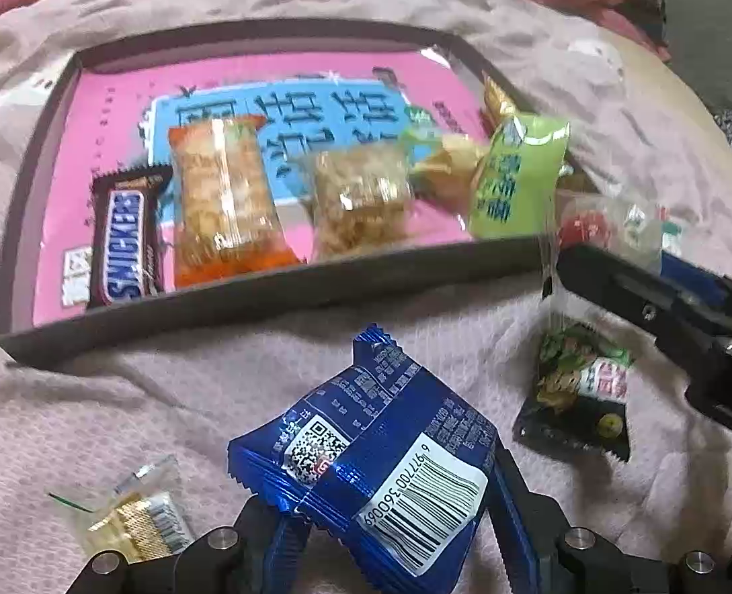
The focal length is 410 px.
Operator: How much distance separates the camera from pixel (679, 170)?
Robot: It's roughly 35.4 cm from the lens.
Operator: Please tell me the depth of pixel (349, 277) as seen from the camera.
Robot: It's about 15.4 cm away.
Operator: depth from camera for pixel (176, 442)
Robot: Close to 12.5 cm.
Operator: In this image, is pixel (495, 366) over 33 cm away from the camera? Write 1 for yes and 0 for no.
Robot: 0
